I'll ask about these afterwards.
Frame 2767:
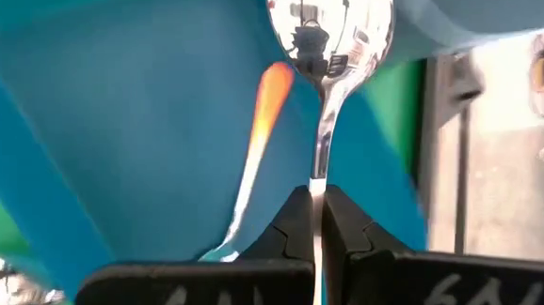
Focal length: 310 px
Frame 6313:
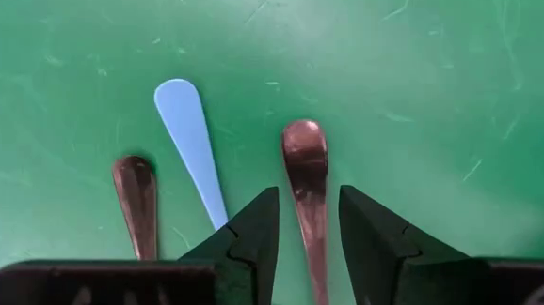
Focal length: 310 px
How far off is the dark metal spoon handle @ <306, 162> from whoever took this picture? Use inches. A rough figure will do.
6
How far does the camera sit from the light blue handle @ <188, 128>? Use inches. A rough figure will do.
6
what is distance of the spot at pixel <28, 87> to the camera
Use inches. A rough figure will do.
5
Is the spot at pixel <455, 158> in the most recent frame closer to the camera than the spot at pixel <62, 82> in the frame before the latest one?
yes
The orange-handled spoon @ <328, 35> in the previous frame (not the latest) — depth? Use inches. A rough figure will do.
4
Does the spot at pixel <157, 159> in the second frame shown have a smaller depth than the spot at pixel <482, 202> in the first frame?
yes
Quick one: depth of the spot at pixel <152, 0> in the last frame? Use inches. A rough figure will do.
5
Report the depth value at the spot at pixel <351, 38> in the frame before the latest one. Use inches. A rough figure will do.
4
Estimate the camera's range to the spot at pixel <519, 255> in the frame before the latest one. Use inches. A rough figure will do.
71
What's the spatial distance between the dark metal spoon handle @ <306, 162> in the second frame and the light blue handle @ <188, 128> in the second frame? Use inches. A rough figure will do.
2
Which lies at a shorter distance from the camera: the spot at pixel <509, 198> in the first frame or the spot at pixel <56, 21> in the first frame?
spot at pixel <56, 21> in the first frame
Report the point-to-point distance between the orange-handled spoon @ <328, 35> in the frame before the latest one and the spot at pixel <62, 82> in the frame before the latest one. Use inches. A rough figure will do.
7
